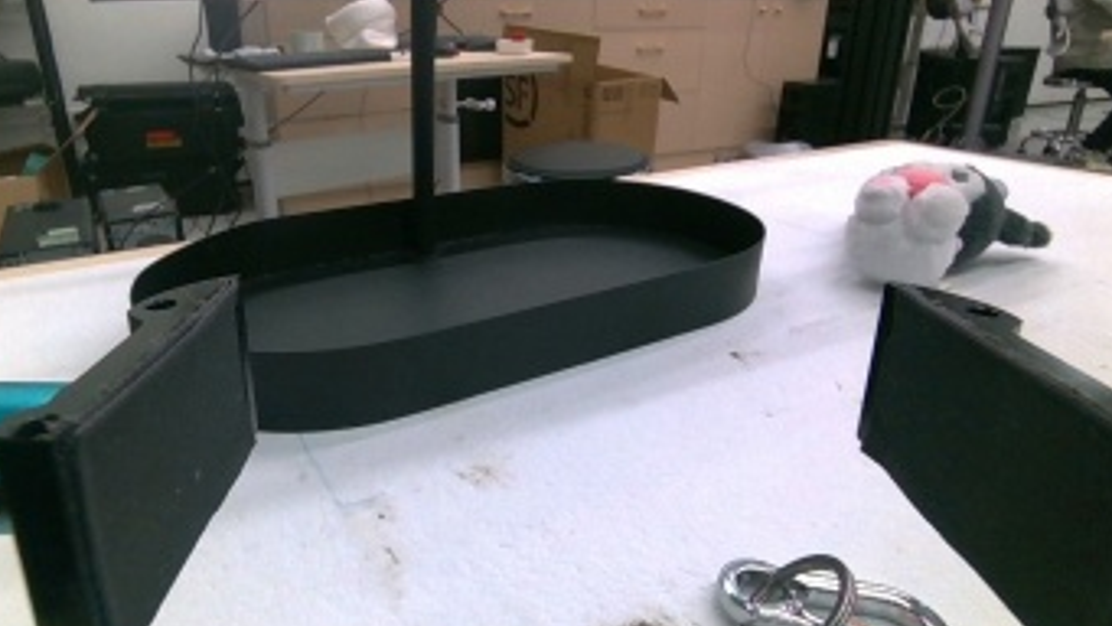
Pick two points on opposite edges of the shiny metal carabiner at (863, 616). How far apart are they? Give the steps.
True size ≈ 5.0 cm
Edge pixels: (725, 611), (940, 619)
Size in pixels = √((940 - 725)² + (619 - 611)²) = 215 px
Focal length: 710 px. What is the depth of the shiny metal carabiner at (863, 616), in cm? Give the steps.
Depth = focal length × true size / size in pixels = 710 × 5.0 / 215 = 16.5 cm
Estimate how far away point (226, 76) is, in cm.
156.6
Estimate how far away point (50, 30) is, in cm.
260.1
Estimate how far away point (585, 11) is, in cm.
286.5
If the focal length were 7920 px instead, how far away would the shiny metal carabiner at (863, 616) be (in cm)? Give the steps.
Depth = focal length × true size / size in pixels = 7920 × 5.0 / 215 = 184.2 cm
